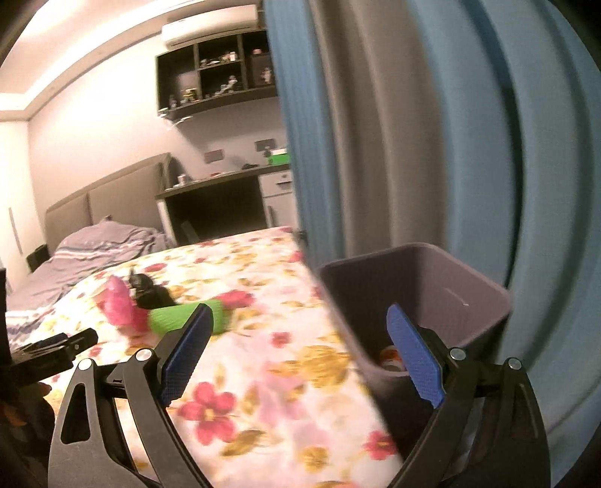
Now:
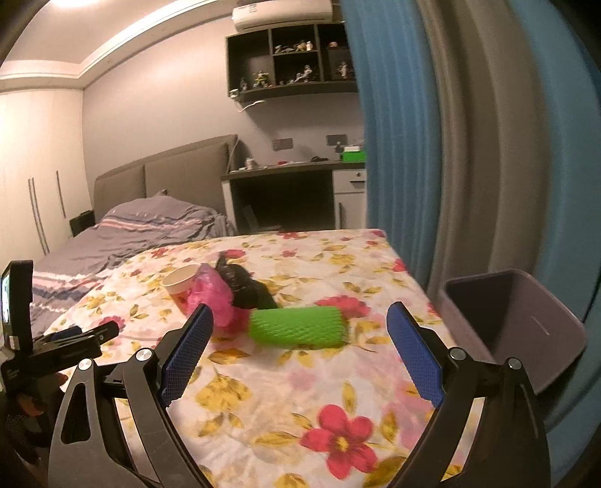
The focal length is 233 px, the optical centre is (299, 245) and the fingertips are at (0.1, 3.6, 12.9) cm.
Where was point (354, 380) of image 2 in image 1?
[225, 361]
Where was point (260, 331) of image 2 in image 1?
[157, 326]
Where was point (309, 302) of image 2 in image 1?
[205, 299]
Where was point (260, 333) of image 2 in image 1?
[157, 327]
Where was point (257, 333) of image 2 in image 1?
[155, 328]
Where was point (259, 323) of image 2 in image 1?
[158, 319]
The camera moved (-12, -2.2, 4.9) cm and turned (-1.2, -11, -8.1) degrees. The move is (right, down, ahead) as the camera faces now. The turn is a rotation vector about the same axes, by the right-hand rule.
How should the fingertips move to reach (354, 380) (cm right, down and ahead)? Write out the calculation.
In image 1: (225, 361)
Lens distortion: too large to triangulate
Depth by eye ≈ 22.2 cm
Right of the camera ≈ 6.1 cm
Down from the camera ≈ 14.9 cm
From the fingertips = (right, down, depth) - fingertips = (6.1, 14.9, 22.2) - (0.1, 3.6, 12.9) = (6.0, 11.3, 9.3) cm
Between the fingers? no
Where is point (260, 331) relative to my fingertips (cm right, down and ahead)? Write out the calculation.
In image 1: (157, 326)
Lens distortion: too large to triangulate
Depth by eye ≈ 27.8 cm
Right of the camera ≈ -4.9 cm
Down from the camera ≈ 10.9 cm
From the fingertips = (right, down, depth) - fingertips = (-4.9, 10.9, 27.8) - (0.1, 3.6, 12.9) = (-5.0, 7.3, 14.9) cm
Between the fingers? no
